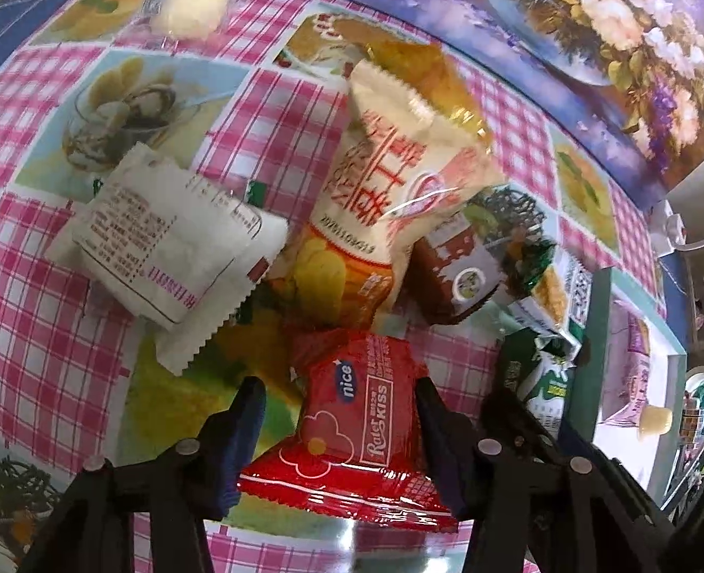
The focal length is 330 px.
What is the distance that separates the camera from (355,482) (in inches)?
3.21

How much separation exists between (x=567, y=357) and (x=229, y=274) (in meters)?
0.185

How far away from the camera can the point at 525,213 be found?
210 mm

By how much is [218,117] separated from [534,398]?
0.223 meters

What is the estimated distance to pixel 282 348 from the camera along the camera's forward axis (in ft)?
0.450

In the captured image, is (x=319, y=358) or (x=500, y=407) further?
(x=500, y=407)

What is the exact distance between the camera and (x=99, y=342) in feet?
0.361

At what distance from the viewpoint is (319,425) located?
0.286ft

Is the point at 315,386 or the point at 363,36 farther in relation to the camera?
the point at 363,36

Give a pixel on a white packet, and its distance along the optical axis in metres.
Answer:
[166, 238], 0.093 metres

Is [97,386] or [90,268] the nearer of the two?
[90,268]

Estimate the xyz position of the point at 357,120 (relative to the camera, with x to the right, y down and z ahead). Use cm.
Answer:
(0.2, -5.4, 9.7)

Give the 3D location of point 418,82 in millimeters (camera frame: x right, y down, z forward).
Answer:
(34, -102, 138)

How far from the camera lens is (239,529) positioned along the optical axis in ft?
0.364

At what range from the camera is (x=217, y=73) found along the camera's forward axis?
0.514 ft

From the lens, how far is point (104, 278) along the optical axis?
0.085 meters

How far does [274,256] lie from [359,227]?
35 mm

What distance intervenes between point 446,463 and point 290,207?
128mm
